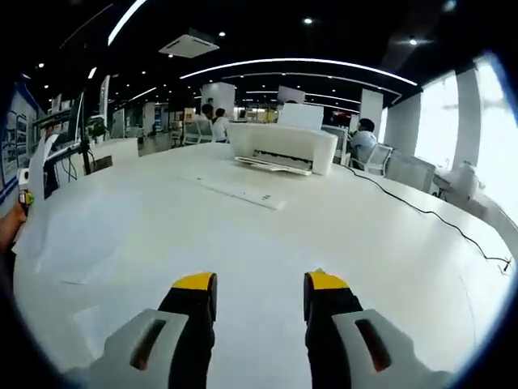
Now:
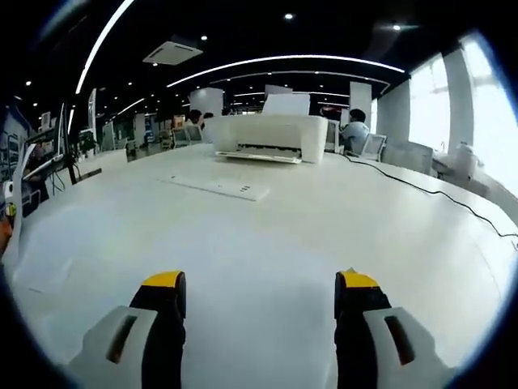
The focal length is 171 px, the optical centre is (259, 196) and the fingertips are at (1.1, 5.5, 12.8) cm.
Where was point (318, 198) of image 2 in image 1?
[325, 210]
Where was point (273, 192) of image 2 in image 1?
[289, 202]
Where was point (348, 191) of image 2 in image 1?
[350, 206]
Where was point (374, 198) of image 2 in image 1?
[371, 214]
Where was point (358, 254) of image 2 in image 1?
[357, 268]
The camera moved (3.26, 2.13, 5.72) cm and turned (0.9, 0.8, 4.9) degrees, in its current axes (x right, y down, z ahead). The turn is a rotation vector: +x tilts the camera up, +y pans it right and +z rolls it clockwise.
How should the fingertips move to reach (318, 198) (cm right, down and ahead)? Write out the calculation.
Match in image 1: (325, 210)
Lens distortion: too large to triangulate
Estimated depth: about 26.9 cm
Right of the camera: about 9.7 cm
Down from the camera: about 0.2 cm
Offset = (right, down, depth) - fingertips = (9.7, 0.2, 26.9) - (1.1, 5.5, 12.8) = (8.6, -5.3, 14.1) cm
Between the fingers? no
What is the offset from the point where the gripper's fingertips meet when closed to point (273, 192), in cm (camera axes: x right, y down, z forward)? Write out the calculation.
Match in image 1: (289, 202)
Lens distortion: small
Corrected for the turn = (289, 202) rotated by (-0.9, -0.8, -4.9) degrees = (287, 202)
Disparity in x = 287 - 273 = 14 px
Pixels from centre = 287 - 259 = 28 px
Depth = (focal length * move right - pixels from centre * move ahead) / disparity = (171 * 3.26 - 28 * 5.72) / 14 = (557.46 - 160.16) / 14 = 397.3 / 14 = 28.4 cm
Right of the camera = (x - centre x) * depth / focal length = (273 - 259) * 28.4 / 171 = 2.3 cm
Down from the camera = (y - centre y) * depth / focal length = (192 - 196) * 28.4 / 171 = -0.7 cm
Offset = (right, down, depth) - fingertips = (2.3, -0.7, 28.4) - (1.1, 5.5, 12.8) = (1.2, -6.2, 15.6) cm
Between the fingers? no
